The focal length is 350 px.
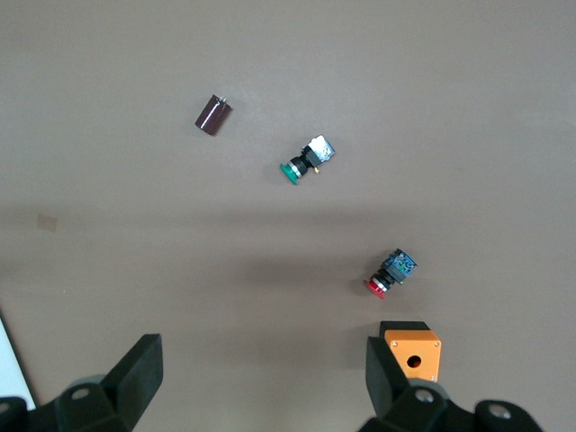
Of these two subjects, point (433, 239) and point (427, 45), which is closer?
point (427, 45)

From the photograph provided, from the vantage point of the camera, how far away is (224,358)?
1.947 ft

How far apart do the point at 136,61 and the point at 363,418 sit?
0.694 m

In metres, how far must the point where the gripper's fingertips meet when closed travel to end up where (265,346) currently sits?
0.456

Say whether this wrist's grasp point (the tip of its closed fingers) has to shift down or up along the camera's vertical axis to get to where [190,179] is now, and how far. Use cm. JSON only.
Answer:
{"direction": "up", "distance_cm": 11.8}

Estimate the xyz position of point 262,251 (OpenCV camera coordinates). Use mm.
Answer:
(-45, 55, 559)

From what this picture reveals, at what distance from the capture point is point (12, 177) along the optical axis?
536 millimetres

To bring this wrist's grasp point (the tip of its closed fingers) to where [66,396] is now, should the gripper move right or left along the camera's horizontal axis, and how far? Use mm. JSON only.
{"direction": "left", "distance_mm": 61}

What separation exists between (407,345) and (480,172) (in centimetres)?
28.9

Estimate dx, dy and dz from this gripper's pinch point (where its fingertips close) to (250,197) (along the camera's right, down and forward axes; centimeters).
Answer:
(-5.1, -9.1, 37.9)

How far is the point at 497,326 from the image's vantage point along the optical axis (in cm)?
58.4

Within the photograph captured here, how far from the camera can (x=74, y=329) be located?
58.3 cm

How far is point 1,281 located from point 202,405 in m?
0.394

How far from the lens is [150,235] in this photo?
0.554 meters

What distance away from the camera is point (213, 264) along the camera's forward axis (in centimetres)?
56.3

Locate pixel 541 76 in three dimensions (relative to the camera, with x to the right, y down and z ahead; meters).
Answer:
(0.372, -0.210, 0.511)

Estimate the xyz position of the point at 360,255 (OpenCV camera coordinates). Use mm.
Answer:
(113, 61, 561)

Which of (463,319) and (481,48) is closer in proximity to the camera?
(481,48)

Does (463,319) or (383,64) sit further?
(463,319)

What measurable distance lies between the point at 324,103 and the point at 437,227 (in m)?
0.264

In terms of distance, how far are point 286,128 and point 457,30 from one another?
284mm

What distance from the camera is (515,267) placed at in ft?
1.853

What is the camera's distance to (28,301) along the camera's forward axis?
573 millimetres

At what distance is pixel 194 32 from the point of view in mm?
499

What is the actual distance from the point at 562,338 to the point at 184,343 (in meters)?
0.643
